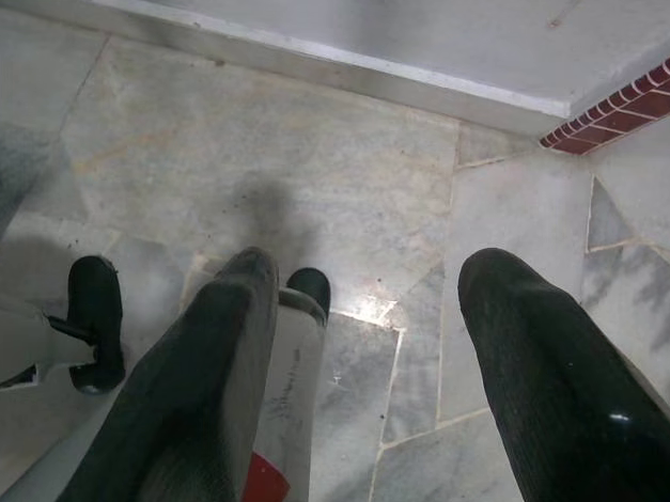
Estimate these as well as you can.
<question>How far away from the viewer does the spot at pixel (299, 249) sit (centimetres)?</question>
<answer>~64.8 cm</answer>
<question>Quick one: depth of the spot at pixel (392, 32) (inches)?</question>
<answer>~19.8 in</answer>
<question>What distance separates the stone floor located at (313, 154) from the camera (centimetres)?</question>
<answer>~65.5 cm</answer>
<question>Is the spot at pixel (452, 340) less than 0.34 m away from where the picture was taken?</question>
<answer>no</answer>
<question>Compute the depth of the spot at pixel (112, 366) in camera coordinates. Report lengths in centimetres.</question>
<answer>~61.2 cm</answer>
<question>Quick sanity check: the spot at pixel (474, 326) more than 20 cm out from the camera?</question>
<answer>no</answer>
